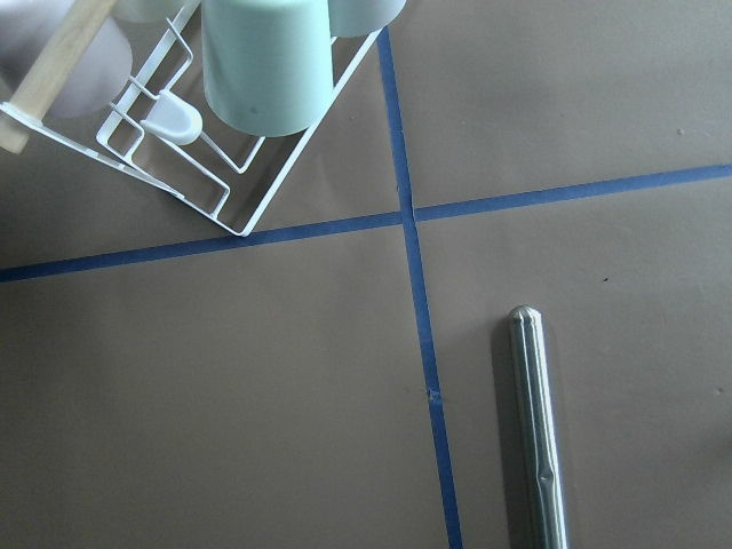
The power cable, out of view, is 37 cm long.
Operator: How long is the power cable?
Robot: The power cable is 37 cm long.
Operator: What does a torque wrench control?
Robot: How tightly a fastener is turned
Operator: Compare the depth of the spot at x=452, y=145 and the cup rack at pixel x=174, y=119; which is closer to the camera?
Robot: The cup rack at pixel x=174, y=119.
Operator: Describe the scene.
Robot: A white wire rack with a wooden bar holds pastel cups at the upper left. Blue lines cross on a plain greyish-brown surface. A shiny metal rod lies at the lower right.
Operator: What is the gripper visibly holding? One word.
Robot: Nothing
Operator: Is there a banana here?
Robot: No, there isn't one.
